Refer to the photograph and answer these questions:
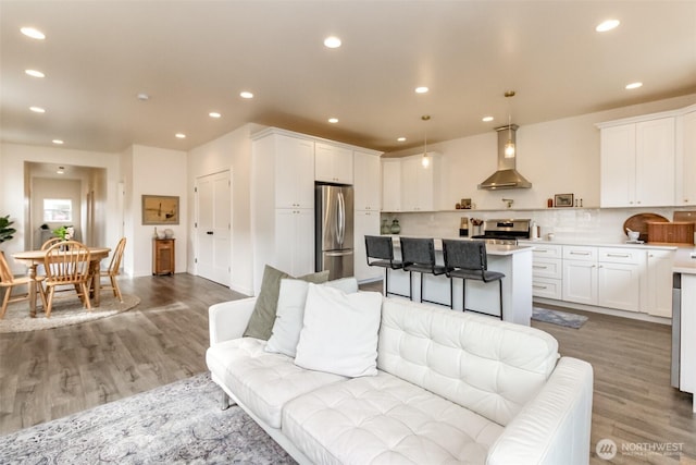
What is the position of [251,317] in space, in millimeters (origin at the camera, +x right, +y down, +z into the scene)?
(-664, 586, 2270)

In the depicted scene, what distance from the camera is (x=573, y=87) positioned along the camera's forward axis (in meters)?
3.84

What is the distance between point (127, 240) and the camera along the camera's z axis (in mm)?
6934

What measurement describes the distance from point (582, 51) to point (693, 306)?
7.60ft

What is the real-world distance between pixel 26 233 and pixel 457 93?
8.87 meters

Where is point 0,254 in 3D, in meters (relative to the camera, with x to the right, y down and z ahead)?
(-4.05, 0.25, 3.83)

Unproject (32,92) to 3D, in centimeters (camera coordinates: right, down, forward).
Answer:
(-382, -170, 397)

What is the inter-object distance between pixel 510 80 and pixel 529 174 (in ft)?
7.38

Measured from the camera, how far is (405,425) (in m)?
1.28

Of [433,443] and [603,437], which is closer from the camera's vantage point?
[433,443]

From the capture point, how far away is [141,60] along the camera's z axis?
125 inches

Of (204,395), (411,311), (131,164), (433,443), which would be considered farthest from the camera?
(131,164)

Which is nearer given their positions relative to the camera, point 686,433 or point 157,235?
point 686,433

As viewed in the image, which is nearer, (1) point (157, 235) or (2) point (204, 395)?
(2) point (204, 395)

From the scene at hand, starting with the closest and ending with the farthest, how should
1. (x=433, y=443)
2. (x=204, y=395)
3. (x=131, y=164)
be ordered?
(x=433, y=443), (x=204, y=395), (x=131, y=164)

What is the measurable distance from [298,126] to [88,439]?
470 cm

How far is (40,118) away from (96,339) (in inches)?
152

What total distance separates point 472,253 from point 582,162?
311 cm

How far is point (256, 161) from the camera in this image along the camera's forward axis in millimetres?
5176

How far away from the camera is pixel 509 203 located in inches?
219

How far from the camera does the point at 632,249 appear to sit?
156 inches

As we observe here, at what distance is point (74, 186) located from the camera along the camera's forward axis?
11844 mm

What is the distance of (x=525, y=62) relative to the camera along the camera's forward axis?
323 centimetres
